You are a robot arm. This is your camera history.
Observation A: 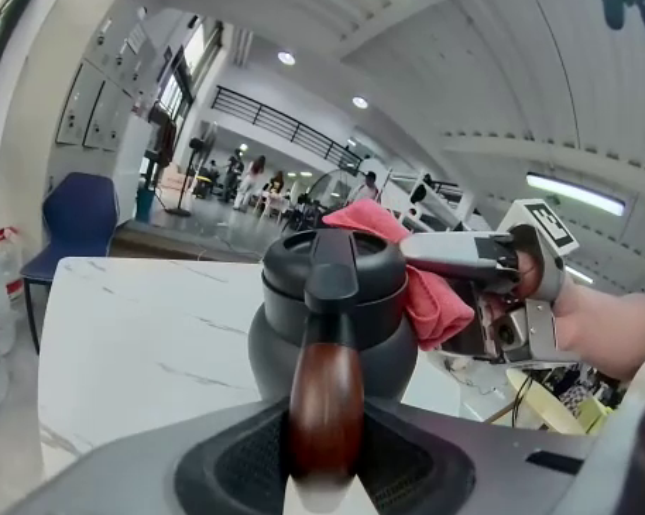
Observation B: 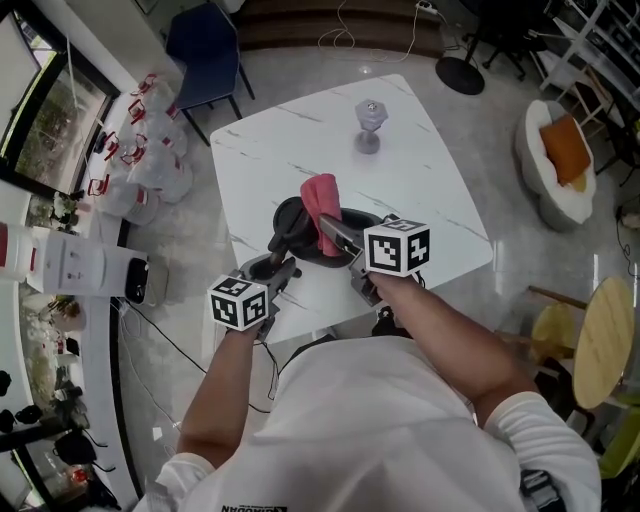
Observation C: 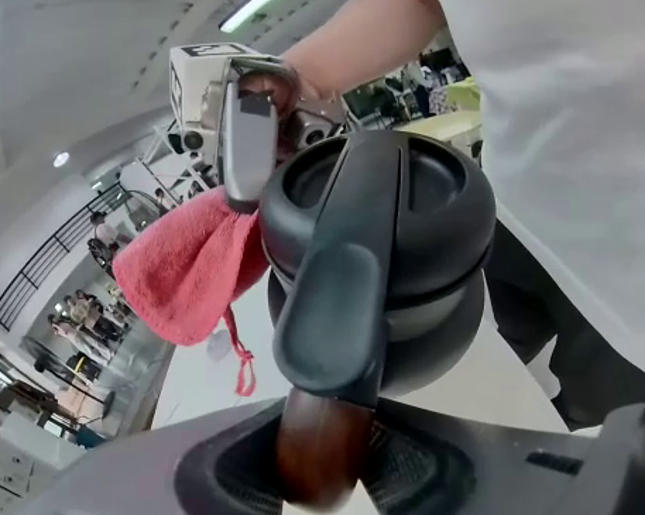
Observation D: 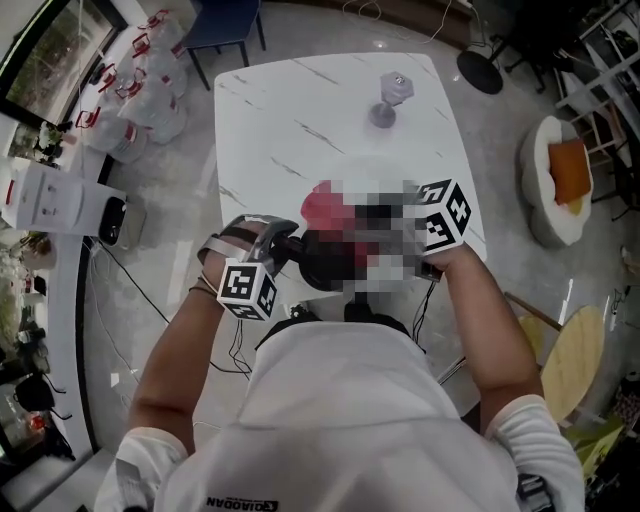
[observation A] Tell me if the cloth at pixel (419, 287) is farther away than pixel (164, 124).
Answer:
no
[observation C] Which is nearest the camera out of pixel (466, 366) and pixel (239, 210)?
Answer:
pixel (239, 210)
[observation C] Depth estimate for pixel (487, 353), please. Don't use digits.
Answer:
one hundred seventy-six millimetres
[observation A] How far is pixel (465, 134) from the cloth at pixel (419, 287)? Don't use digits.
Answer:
three thousand five hundred sixty-three millimetres
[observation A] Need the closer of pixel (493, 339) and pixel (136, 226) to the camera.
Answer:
pixel (493, 339)
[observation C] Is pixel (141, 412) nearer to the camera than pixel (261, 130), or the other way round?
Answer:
pixel (261, 130)
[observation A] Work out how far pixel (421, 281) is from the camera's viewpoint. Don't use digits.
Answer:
one hundred forty-nine millimetres
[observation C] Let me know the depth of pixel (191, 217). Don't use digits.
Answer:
ninety-seven millimetres
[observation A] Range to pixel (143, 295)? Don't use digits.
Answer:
three hundred eight millimetres
